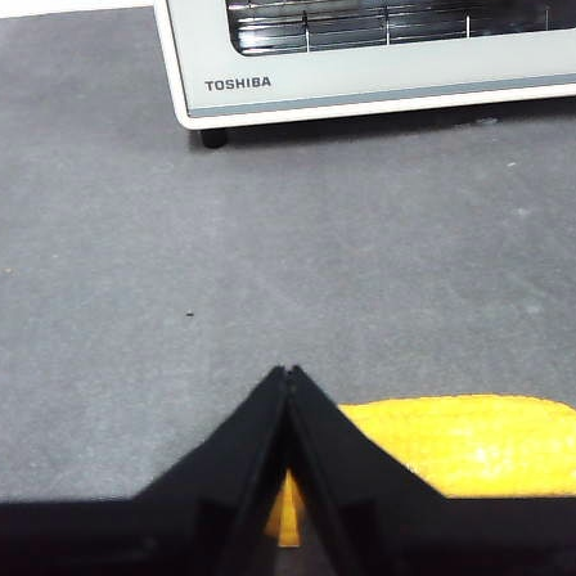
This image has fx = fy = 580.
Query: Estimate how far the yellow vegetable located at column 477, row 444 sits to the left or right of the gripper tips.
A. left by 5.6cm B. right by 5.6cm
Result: B
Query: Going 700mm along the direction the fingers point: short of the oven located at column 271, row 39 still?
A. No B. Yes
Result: A
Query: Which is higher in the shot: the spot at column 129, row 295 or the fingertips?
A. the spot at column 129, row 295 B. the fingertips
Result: A
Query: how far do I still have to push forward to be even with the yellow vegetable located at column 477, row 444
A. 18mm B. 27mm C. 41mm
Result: C
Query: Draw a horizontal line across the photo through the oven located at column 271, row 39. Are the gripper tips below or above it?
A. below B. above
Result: A
